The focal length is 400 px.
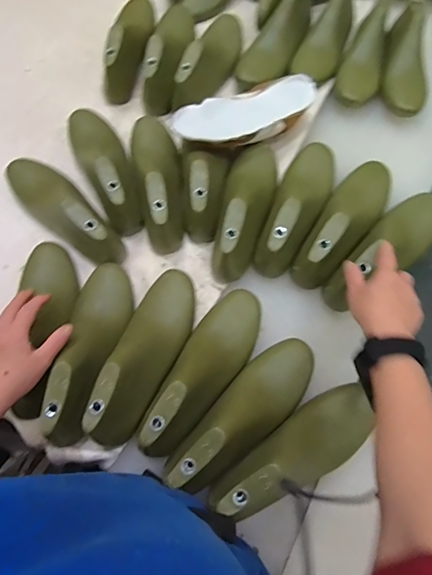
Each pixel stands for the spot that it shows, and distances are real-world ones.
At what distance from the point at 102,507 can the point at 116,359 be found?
222mm

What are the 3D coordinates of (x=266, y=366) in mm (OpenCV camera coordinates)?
(67, 104, 536)

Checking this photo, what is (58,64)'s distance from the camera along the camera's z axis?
0.77m

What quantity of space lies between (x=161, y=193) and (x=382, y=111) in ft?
1.45

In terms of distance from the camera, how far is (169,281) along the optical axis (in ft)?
1.88

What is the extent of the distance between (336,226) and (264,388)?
0.24 metres

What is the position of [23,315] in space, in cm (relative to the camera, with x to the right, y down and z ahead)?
(-22.9, 3.3, 48.2)

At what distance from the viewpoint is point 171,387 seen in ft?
1.52

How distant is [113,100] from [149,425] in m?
0.58

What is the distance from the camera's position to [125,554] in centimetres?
23.6

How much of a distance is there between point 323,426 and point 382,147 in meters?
0.48

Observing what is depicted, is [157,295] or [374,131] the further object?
[374,131]

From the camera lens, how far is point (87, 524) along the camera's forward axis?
0.25 metres

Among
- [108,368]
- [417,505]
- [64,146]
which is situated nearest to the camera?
[417,505]

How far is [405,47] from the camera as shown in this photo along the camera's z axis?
0.71 meters

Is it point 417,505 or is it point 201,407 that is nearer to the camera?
point 417,505

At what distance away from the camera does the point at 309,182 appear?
0.63 meters

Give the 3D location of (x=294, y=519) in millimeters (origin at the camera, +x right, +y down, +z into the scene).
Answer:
(97, 286, 496)

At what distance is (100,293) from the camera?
22.28 inches

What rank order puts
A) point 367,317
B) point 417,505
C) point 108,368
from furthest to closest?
point 108,368, point 367,317, point 417,505

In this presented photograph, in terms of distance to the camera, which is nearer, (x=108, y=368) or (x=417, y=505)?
(x=417, y=505)

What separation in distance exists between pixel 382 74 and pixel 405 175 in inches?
7.98

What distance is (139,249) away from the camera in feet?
2.06
